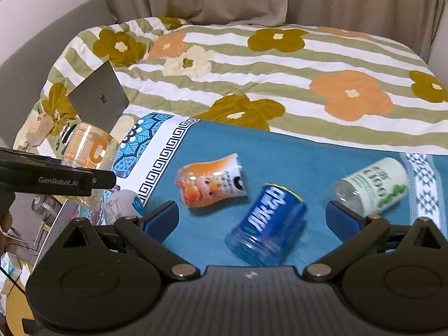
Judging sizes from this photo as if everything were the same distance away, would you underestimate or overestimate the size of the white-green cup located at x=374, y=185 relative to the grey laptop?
overestimate
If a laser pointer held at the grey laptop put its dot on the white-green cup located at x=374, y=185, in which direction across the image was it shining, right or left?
right
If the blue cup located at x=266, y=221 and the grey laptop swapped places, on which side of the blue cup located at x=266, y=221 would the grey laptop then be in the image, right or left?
right
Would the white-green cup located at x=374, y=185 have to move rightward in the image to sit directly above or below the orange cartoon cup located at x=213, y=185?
no
